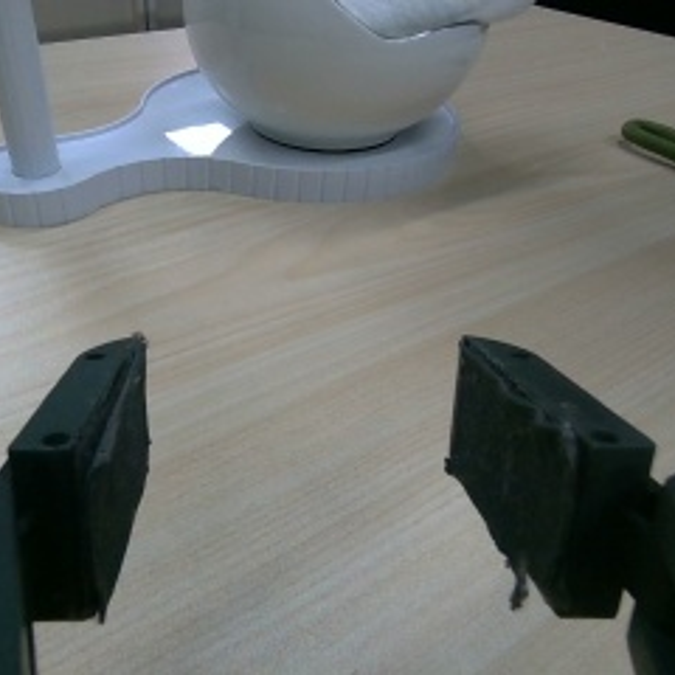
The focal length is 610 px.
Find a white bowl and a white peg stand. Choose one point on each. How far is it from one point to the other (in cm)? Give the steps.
White bowl: at (330, 85), depth ~ 23.8 cm
White peg stand: at (184, 147), depth ~ 27.9 cm
Gap across the image ~ 6.3 cm
Depth gap = 27.9 - 23.8 = 4.1 cm
Total distance = sqrt(gap across the image**2 + depth gap**2) = sqrt(6.3**2 + 4.1**2) = 7.5 cm
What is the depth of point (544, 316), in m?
0.213
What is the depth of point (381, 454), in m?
0.162
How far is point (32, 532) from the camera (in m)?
0.069
